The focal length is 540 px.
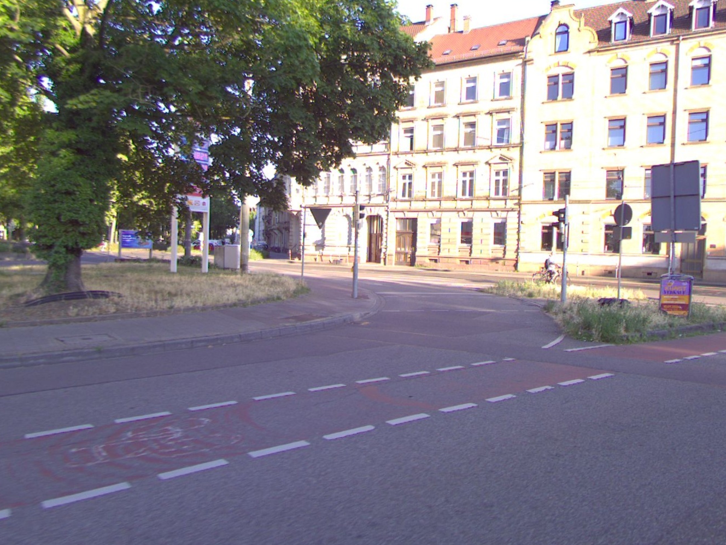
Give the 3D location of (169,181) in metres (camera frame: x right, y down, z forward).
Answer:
(-6.35, -2.84, 17.62)

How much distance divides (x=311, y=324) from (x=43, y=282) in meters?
5.66

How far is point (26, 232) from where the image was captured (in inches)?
439

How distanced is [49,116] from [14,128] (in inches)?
148

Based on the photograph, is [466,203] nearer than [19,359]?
No

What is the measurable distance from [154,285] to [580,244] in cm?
3091

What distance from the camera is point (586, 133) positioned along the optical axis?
1470 inches

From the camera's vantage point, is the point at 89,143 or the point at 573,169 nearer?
the point at 89,143

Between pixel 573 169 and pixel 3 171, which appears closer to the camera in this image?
pixel 3 171

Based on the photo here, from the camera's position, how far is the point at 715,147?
3369 centimetres

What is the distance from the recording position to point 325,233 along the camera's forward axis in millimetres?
48883

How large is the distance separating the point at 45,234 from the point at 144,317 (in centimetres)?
271

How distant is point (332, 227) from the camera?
4831 centimetres

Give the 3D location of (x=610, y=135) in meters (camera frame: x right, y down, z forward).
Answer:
(16.78, -8.97, 36.83)

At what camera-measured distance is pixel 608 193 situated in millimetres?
36940

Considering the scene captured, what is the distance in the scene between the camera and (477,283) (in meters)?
25.9

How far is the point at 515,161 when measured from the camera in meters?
40.0

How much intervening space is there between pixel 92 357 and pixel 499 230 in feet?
129

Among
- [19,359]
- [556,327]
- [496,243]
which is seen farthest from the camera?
[496,243]

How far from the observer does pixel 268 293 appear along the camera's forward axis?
601 inches

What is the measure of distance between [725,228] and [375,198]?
24859 millimetres

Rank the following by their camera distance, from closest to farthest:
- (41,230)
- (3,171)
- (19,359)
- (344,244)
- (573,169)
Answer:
1. (19,359)
2. (41,230)
3. (3,171)
4. (573,169)
5. (344,244)

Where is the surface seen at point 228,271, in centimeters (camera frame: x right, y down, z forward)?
(-588, -7, 2360)
